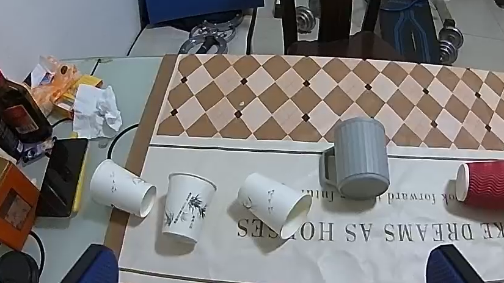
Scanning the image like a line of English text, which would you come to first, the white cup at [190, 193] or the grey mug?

the white cup

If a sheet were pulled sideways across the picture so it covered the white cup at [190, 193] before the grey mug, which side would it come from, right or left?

left

